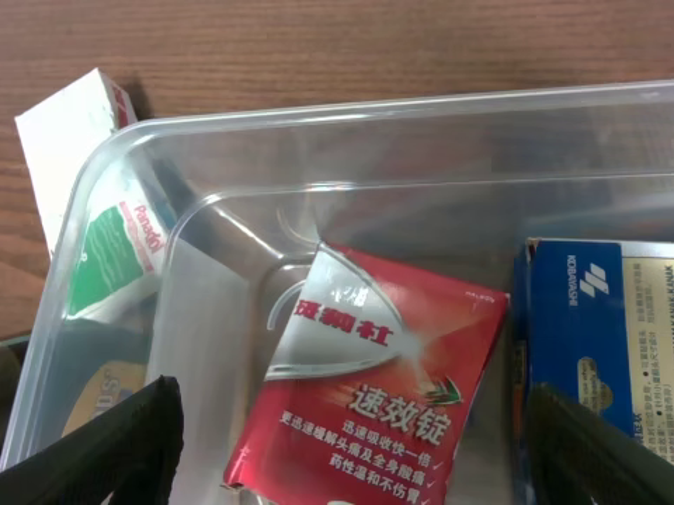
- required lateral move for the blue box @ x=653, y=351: right
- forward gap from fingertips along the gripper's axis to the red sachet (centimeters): 4
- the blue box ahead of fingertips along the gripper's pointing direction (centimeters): 4
